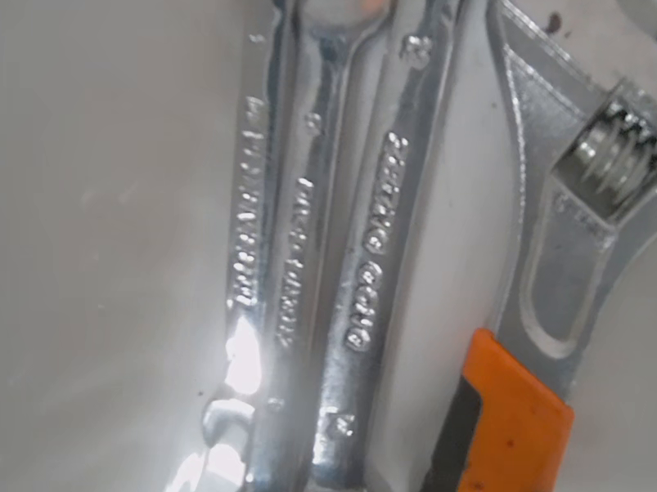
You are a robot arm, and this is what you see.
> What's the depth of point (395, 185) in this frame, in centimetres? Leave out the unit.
11.0
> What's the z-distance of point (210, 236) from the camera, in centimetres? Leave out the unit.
12.6
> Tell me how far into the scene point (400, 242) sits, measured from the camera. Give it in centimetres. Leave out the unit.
11.2
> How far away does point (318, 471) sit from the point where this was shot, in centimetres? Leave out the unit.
12.5
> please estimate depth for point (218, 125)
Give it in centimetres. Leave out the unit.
12.1
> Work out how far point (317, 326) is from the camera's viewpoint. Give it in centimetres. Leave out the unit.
11.9
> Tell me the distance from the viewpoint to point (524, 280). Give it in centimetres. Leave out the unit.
10.9
